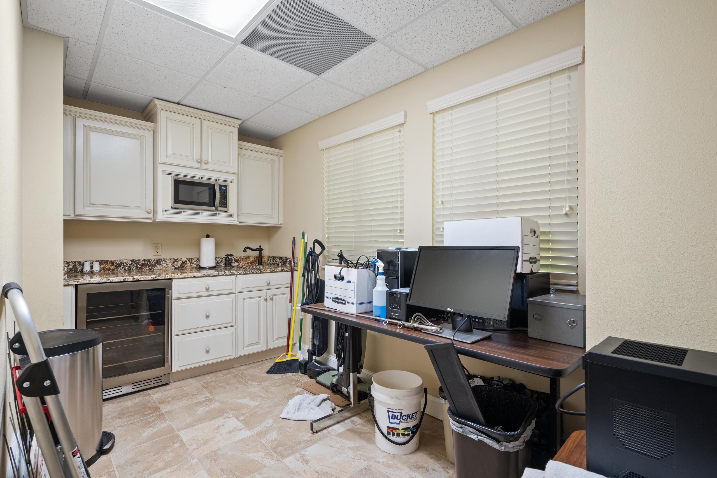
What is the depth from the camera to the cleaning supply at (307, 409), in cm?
233.5
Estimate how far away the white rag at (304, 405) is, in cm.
233.5
